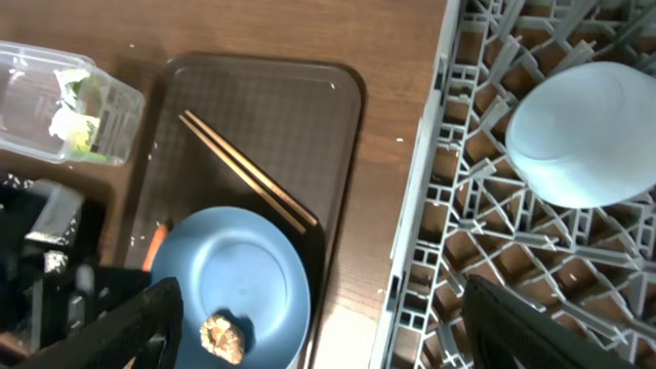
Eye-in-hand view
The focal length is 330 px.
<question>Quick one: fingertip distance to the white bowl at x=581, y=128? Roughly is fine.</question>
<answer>The Euclidean distance from the gripper fingertips to the white bowl is 260 mm.</answer>
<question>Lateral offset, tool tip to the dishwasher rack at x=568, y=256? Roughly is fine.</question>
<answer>To line the gripper up with the dishwasher rack, it needs to move 231 mm right.</answer>
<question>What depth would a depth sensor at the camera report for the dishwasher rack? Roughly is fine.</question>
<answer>The range from the camera to the dishwasher rack is 314 mm.</answer>
